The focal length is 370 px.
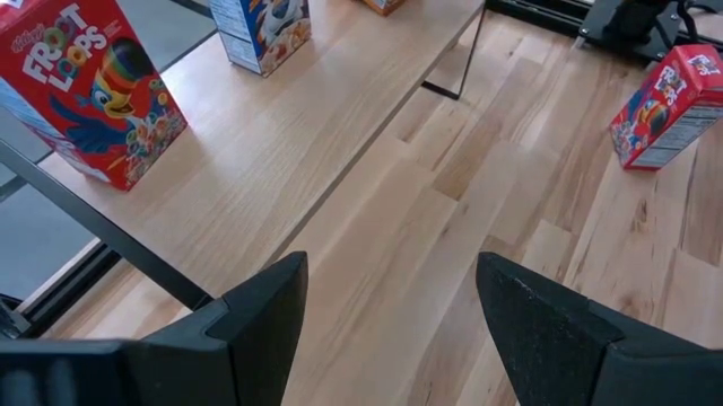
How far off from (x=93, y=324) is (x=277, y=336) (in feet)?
1.260

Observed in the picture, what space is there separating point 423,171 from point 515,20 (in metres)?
0.357

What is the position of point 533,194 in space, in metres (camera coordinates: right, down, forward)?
(0.201, -0.014, 0.431)

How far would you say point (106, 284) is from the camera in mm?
378

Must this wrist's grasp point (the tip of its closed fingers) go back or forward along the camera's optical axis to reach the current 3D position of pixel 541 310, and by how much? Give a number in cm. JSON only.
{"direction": "back", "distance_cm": 3.6}

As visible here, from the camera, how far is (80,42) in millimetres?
196

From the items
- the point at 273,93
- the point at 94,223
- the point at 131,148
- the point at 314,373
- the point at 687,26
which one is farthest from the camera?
the point at 687,26

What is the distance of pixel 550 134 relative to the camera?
0.477 meters

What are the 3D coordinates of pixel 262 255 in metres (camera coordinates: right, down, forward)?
(-0.065, 0.032, 0.235)

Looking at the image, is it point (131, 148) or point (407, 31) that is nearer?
point (131, 148)

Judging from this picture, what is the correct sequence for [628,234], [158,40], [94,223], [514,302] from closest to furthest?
[514,302] → [94,223] → [628,234] → [158,40]

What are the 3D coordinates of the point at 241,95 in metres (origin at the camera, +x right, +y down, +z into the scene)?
(-0.103, -0.094, 0.308)

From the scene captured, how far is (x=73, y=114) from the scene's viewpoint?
20.5 centimetres

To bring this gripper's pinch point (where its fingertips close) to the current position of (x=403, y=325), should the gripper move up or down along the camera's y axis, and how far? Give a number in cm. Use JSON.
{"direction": "down", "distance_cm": 9.7}

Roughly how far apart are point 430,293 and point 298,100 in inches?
8.88

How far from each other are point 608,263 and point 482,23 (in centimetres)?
42.7

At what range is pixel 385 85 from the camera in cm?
31.5

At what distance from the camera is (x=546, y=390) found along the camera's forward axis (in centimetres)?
7.3

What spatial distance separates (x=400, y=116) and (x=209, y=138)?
0.917ft

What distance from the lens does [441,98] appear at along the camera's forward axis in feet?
1.681

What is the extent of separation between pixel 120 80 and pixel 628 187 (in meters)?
0.517

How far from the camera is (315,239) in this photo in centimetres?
40.3

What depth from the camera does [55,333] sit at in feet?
1.160

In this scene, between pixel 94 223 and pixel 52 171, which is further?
pixel 52 171

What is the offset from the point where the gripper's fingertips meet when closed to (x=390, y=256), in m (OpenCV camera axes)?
(0.018, 0.035, 0.283)

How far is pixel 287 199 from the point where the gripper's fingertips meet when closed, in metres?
0.162
